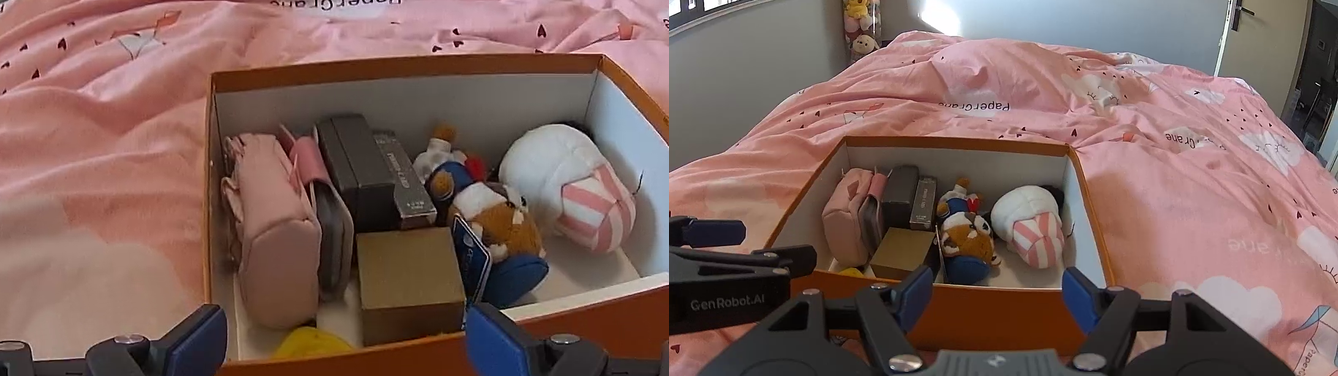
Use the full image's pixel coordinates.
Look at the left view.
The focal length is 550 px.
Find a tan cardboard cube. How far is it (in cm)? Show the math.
Pixel: (407, 281)
Opposite edges: (359, 290), (462, 280)
Size in pixels = sqrt((462 - 359)^2 + (290 - 280)^2) = 103 px
Physical size ≈ 5.1 cm
Depth = focal length * physical size / size in pixels = 550 * 5.1 / 103 = 27.2 cm
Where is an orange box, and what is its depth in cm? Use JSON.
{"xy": [417, 66], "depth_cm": 33.0}
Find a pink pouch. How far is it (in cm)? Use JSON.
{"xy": [275, 237], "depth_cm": 25.9}
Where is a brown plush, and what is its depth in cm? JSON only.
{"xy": [498, 223], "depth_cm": 29.0}
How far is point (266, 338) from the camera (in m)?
0.287
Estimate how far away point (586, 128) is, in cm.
37.3
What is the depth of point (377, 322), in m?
0.263
